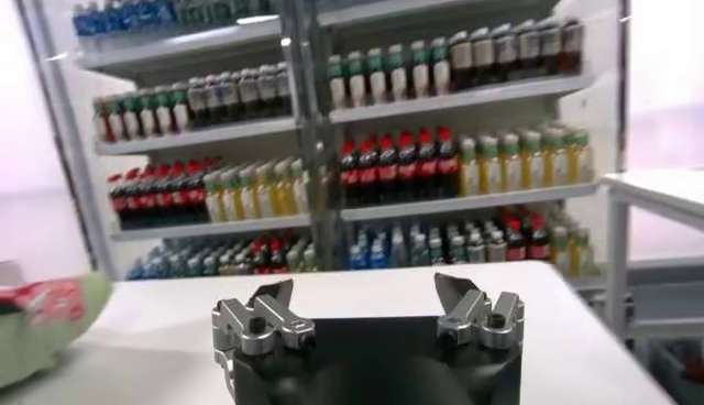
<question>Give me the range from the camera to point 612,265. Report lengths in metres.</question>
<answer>1.055 metres</answer>
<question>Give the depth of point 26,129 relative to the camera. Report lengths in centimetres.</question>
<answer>208.1 centimetres</answer>
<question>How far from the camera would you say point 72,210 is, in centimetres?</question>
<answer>216.4 centimetres</answer>
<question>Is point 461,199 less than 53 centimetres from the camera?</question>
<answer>no</answer>
